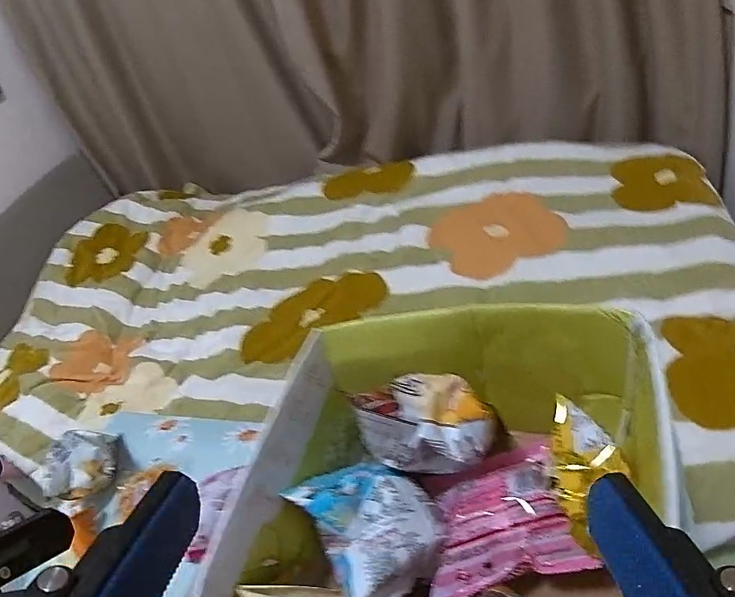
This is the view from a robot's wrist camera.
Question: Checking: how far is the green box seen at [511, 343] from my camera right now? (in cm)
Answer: Somewhere near 34.0 cm.

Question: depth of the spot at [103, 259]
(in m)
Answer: Approximately 1.322 m.

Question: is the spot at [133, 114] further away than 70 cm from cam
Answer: yep

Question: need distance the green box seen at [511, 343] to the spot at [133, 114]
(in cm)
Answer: Somewhere around 168.9 cm.

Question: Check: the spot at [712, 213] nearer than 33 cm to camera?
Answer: nope

